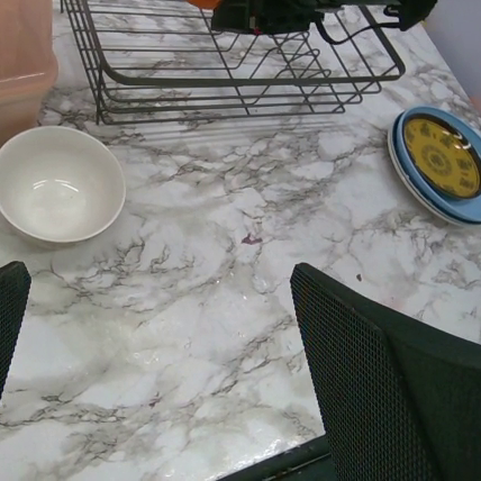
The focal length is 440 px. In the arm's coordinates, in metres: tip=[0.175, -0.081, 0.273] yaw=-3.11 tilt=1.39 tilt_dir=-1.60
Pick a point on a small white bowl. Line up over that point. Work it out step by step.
Small white bowl: pixel (56, 180)
Where the gripper would land: (71, 384)
Offset right in the picture ≈ -0.036 m
Offset up in the picture ≈ 0.187 m
Picture right, in the arm's axes = (cos(yaw), sin(yaw)) = (cos(-3.11), sin(-3.11)) = (-1.000, -0.032)
Picture up, in the arm's axes = (-sin(yaw), cos(yaw)) = (0.032, -1.000)
Move = offset right * picture right + offset up * picture up = -0.036 * (-1.000, -0.032) + 0.187 * (0.032, -1.000) = (0.042, -0.186) m
New position = tip + move = (0.175, -0.081) + (0.042, -0.186) = (0.217, -0.267) m
Length of the move = sqrt(0.042^2 + (-0.186)^2) = 0.191 m
Lined up already (within 0.02 m)? 0.191 >= 0.02, so no
